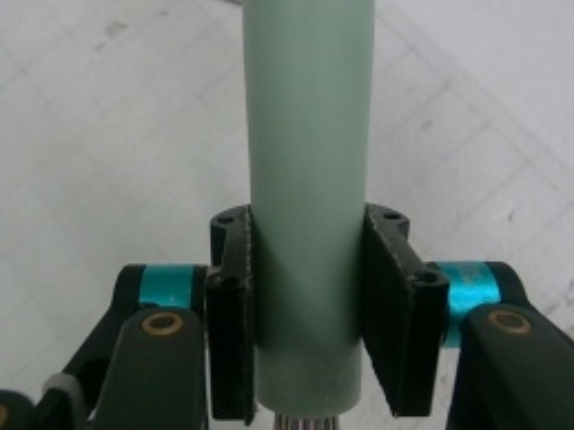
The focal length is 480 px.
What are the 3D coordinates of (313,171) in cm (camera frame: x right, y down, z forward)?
(0.4, -0.7, 8.0)

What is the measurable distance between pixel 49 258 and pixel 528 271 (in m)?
0.166

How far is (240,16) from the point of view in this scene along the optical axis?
183 millimetres

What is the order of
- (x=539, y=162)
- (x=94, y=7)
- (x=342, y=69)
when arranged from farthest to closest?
(x=94, y=7) → (x=539, y=162) → (x=342, y=69)

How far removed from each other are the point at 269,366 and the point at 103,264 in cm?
10.6

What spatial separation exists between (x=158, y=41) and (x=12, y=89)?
62 millimetres

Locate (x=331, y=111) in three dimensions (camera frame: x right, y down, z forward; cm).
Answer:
(0.7, -1.6, 7.8)

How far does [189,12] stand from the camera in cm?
18.8

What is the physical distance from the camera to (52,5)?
19.3cm

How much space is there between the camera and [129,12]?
19.0cm

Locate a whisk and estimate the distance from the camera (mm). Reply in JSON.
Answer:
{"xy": [306, 162], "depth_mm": 80}

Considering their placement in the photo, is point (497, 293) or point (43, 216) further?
point (43, 216)

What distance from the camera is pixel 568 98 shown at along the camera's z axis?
0.172 m

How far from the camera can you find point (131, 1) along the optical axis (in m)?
0.191

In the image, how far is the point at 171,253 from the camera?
169 millimetres

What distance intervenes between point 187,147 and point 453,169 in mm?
94

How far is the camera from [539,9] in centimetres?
18.0

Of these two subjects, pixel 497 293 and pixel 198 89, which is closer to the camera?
pixel 497 293
